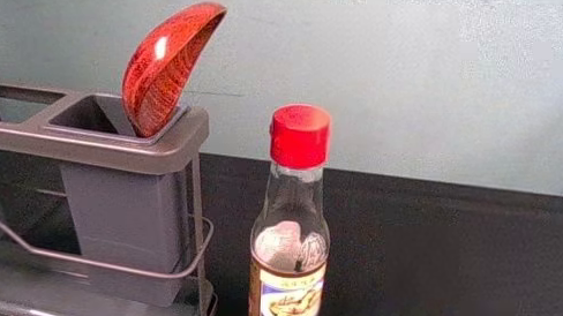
### I'd like to know the width of the red cap near (300, 126). Roughly is fine.
3 centimeters

### Could you figure out which of the red cap near (300, 126) and the wooden spoon near (162, 64) is farther away?
the red cap

